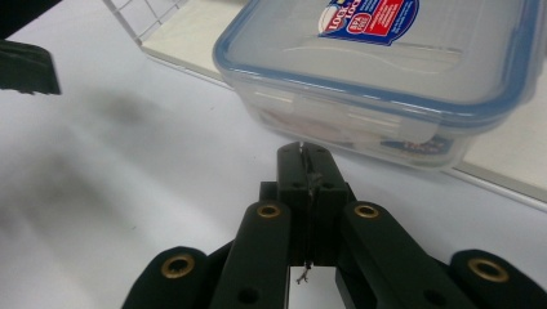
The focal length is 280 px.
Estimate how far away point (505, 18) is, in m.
0.102
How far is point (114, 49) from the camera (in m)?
0.285
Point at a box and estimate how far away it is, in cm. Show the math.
Location: (388, 71)
Endpoints: (230, 84), (536, 84)
Size in the image = 536 - 230 = 306 px
Physical size ≈ 11.4 cm
Distance from the camera = focal length × physical size / size in the image = 280 × 11.4 / 306 = 10.4 cm
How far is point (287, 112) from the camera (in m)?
0.129
